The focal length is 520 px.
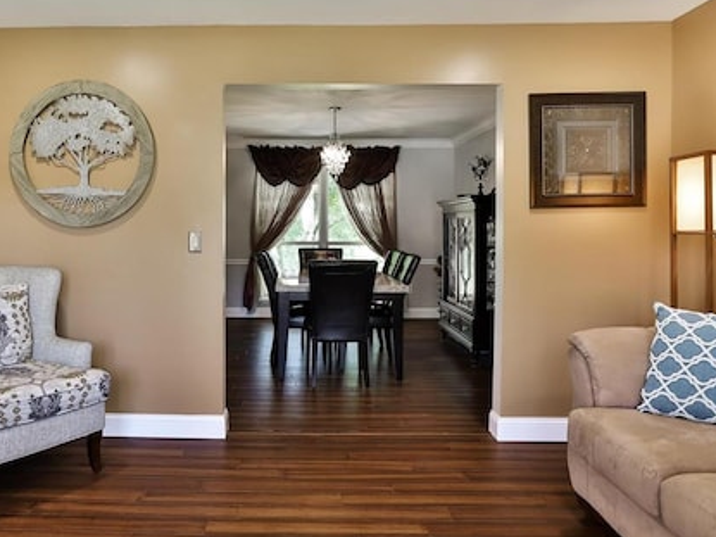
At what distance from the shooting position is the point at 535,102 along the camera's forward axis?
119 inches

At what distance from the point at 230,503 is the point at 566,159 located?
2.51 meters

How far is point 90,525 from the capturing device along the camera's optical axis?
210 centimetres

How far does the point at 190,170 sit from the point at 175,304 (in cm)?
78

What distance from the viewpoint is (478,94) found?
4375 millimetres

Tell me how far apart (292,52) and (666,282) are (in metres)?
2.48

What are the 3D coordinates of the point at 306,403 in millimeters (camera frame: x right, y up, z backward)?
(-368, -908, -3620)

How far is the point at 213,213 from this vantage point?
2912 millimetres

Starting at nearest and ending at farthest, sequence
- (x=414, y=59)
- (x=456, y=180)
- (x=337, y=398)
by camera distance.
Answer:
(x=414, y=59) → (x=337, y=398) → (x=456, y=180)

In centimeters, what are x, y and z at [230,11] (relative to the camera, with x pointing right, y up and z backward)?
(-68, 137, -263)

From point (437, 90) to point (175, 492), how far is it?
11.1 feet

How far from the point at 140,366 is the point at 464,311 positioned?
316 cm

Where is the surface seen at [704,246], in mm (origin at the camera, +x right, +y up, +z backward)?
(1724, 126, -2850)

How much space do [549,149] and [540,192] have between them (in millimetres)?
249

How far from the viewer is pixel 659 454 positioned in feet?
6.12

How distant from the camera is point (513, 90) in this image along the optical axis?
3.03 meters

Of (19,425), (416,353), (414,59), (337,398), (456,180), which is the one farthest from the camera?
(456,180)

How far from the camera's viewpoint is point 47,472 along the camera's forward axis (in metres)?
2.49

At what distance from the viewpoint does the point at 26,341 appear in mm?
2508

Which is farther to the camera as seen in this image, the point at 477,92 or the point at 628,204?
the point at 477,92

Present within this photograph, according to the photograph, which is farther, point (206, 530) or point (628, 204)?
point (628, 204)

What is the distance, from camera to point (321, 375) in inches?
168

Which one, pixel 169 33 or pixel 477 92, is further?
pixel 477 92
